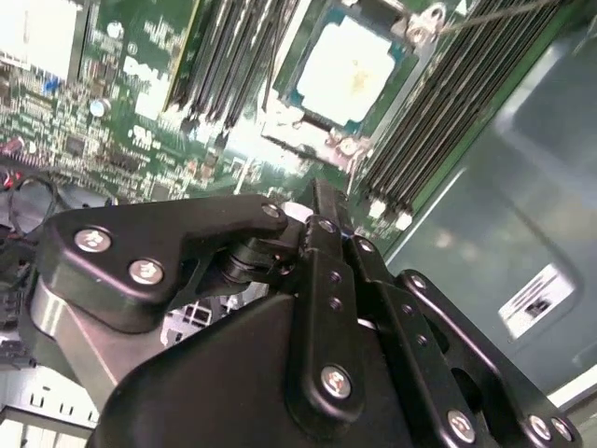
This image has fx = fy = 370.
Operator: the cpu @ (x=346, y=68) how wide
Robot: approx. 4 cm
